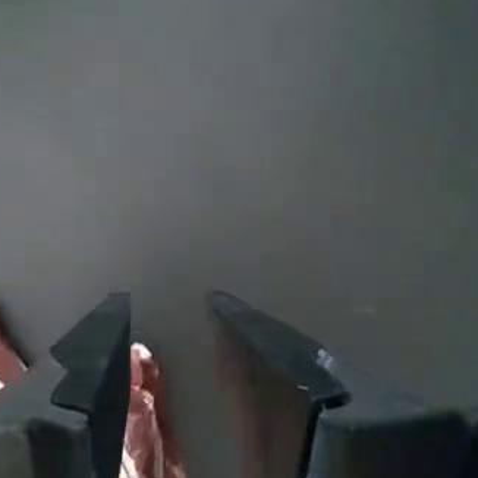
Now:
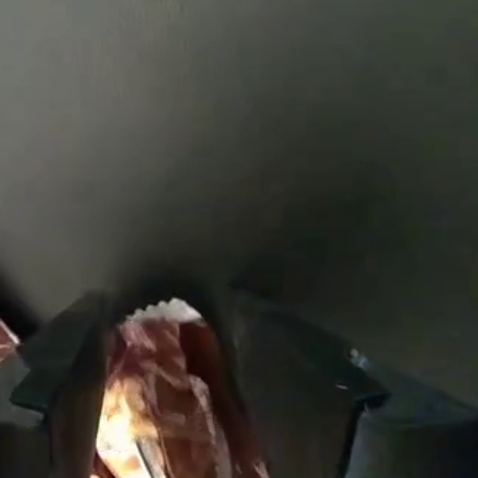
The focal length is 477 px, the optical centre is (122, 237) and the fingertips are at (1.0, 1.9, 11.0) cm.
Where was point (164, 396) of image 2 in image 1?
[139, 419]
